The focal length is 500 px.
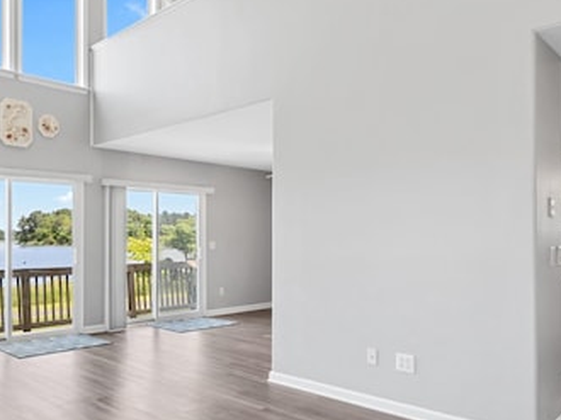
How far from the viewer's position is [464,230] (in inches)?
139

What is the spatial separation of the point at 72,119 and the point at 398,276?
4794mm

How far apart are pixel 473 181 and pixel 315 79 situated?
151 centimetres

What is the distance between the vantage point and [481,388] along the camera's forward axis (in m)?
3.43

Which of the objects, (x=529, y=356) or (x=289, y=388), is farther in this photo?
(x=289, y=388)

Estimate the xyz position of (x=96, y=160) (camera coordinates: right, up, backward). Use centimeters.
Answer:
(-257, 69, -669)

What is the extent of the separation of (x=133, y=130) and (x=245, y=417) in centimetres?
387

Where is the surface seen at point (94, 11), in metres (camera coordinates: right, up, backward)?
(-2.65, 2.82, -6.91)

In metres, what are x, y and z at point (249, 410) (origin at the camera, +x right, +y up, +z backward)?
(-0.25, -1.48, -3.67)

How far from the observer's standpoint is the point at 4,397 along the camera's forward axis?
3.68 meters

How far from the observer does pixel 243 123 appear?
5478mm

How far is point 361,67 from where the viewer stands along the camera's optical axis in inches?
159

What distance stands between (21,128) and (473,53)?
4.98m

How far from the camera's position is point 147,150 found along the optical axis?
6999mm

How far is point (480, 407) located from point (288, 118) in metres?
2.58

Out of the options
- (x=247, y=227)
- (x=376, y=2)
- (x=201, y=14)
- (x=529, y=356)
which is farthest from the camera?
(x=247, y=227)

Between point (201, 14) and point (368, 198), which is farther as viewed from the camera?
point (201, 14)

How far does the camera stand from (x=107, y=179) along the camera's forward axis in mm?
6805

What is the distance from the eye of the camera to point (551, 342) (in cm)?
351

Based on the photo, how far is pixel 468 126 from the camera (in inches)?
140

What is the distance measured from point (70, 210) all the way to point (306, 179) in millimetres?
3735

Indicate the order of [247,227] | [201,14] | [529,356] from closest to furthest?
[529,356] < [201,14] < [247,227]
